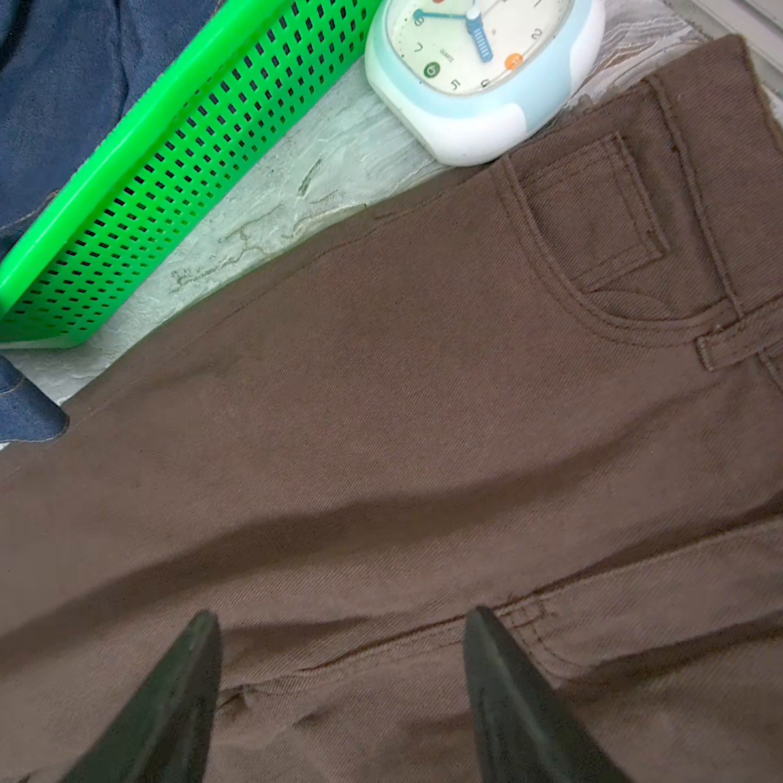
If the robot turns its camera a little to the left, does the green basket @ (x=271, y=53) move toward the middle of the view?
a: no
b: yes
b

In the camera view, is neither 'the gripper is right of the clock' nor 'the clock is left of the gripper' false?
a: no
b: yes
a

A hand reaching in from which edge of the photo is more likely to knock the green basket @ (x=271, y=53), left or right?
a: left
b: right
a

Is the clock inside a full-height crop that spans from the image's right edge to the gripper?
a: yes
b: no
a

